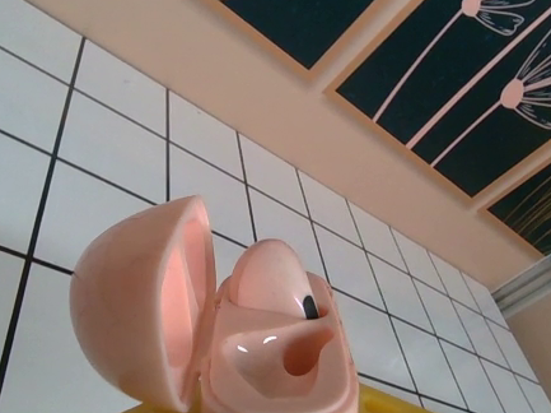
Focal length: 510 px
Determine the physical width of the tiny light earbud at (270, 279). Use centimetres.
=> I'd put it at 1.2 cm.
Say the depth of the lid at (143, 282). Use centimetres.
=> About 6.3 cm.
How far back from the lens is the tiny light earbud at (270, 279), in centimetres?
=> Around 8.1 cm.
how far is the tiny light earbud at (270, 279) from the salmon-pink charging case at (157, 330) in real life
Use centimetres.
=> That's roughly 2.4 cm.
